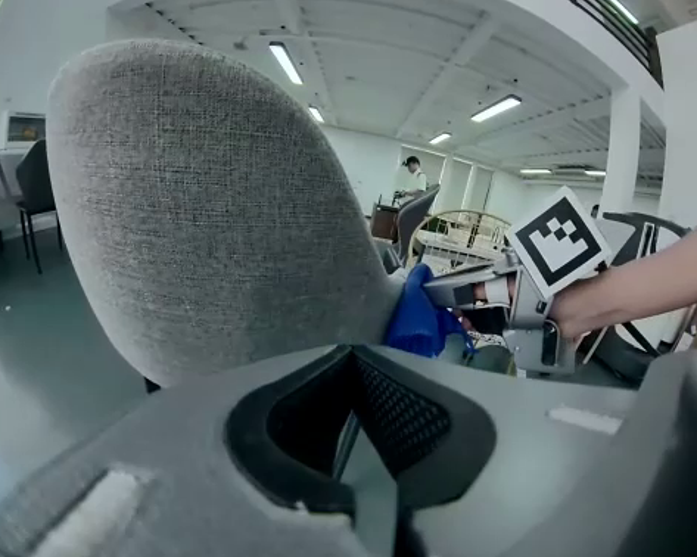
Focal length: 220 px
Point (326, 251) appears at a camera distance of 0.126 meters.
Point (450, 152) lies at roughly 4.541 meters from the camera.
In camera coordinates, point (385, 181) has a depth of 4.802 meters.
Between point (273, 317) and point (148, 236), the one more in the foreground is point (148, 236).
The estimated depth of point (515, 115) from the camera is 2.583 meters.
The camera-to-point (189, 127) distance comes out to 0.066 meters.
